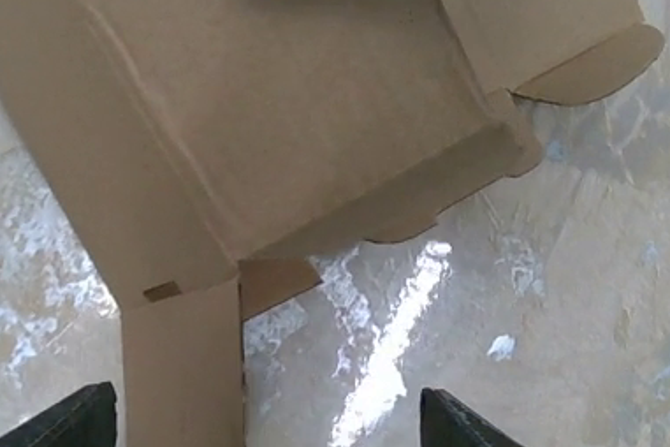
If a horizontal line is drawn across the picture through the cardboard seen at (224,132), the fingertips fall below it.
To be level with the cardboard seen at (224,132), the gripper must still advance 1.0 in.
